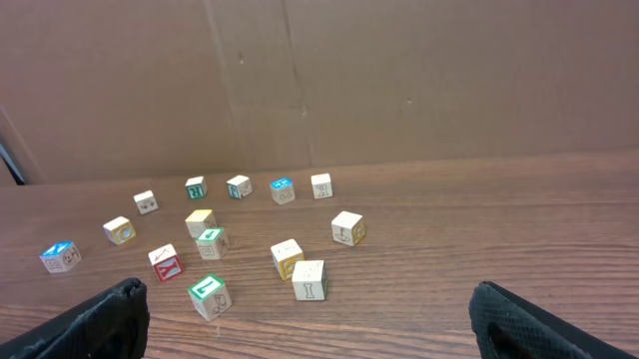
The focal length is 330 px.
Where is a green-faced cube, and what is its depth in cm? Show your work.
Position in the image: (212, 242)
Edge pixels: (196, 243), (229, 243)
Size in the image = 229 - 196 = 33 px
Actual size ~ 4.2 cm
Depth = focal length * actual size / size in the image = 330 * 4.2 / 33 = 42.0 cm
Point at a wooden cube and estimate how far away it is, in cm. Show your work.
Position in the image: (210, 295)
Edge pixels: (198, 280), (221, 312)
Size in the image = sqrt((221 - 198)**2 + (312 - 280)**2) = 39 px
Actual size ~ 4.1 cm
Depth = focal length * actual size / size in the image = 330 * 4.1 / 39 = 34.7 cm
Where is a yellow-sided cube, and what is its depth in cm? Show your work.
Position in the image: (287, 252)
Edge pixels: (274, 265), (301, 252)
Size in the image = sqrt((301 - 274)**2 + (265 - 252)**2) = 30 px
Actual size ~ 3.3 cm
Depth = focal length * actual size / size in the image = 330 * 3.3 / 30 = 36.3 cm
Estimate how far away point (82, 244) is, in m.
0.52
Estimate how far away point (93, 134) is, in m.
0.76
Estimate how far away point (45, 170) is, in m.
0.86
